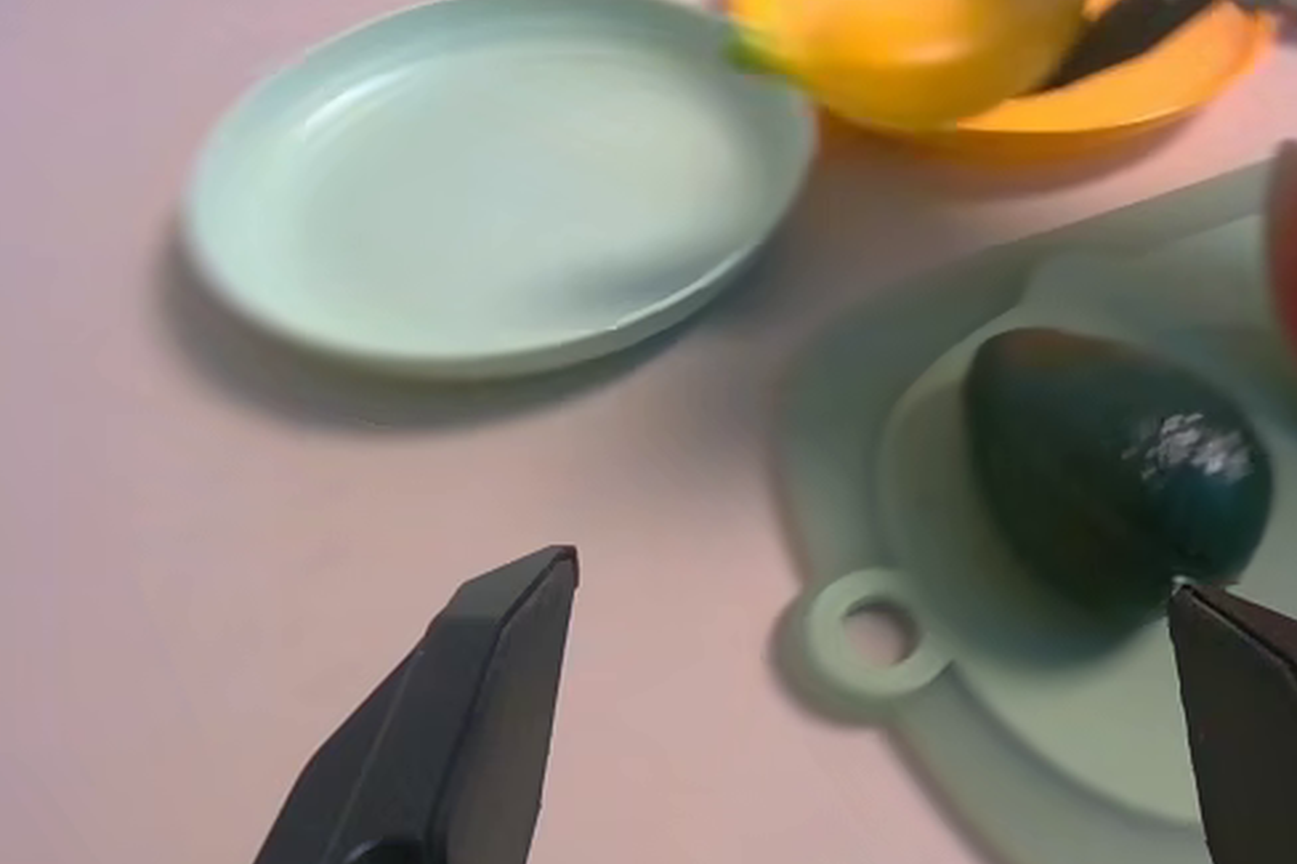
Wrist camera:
Would you be wrong to say the dark green avocado is in neither the centre nor the left of the picture?
(1) yes (2) no
(2)
Is more or less of the dark green avocado found on the photo's left half than on its right half?
(1) less (2) more
(1)
